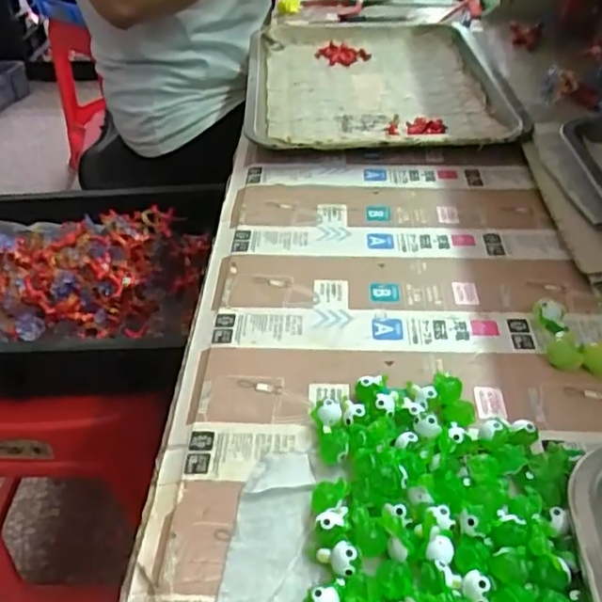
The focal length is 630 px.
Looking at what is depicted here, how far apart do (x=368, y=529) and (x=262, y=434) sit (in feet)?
0.281

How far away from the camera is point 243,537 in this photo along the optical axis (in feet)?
0.991

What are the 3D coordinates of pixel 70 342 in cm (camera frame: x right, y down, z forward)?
(-24.0, 4.3, 65.7)

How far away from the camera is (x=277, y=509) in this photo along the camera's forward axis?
0.313m

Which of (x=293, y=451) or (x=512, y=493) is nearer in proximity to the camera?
(x=512, y=493)

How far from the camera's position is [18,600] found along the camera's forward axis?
0.913 metres

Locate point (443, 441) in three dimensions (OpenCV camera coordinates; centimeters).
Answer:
(7.2, 7.1, 32.1)

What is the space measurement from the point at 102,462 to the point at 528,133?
0.579 metres

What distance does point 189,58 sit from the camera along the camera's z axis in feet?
3.357

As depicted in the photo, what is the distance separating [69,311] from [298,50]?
421mm

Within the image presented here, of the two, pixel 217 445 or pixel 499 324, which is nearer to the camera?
pixel 217 445

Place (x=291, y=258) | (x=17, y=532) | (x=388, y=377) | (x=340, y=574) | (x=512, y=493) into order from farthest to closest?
1. (x=17, y=532)
2. (x=291, y=258)
3. (x=388, y=377)
4. (x=512, y=493)
5. (x=340, y=574)

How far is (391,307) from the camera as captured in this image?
42.3 cm

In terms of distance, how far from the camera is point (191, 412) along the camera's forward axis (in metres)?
0.365

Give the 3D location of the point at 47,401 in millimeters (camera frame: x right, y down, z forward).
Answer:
(-290, 114, 723)

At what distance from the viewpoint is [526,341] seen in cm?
40.1

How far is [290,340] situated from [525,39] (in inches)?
20.95

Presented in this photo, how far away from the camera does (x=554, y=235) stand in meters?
0.474

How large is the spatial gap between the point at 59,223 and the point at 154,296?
249 millimetres

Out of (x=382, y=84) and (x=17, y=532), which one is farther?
(x=17, y=532)

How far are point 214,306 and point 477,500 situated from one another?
0.703 feet

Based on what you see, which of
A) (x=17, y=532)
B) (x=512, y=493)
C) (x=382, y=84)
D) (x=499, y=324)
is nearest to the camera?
(x=512, y=493)

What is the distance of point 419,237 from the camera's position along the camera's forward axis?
1.574 ft
